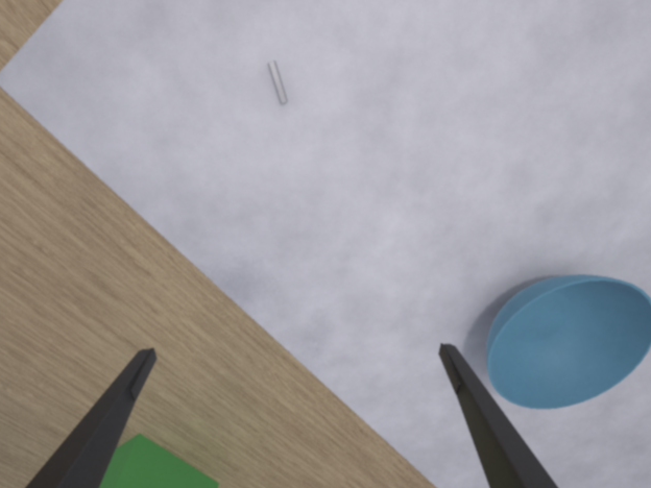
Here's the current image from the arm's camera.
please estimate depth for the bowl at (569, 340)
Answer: 45.9 cm
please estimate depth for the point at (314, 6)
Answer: 29.3 cm
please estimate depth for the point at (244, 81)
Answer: 31.4 cm
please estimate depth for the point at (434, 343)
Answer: 46.1 cm
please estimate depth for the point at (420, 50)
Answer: 31.3 cm
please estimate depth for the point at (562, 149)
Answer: 36.0 cm
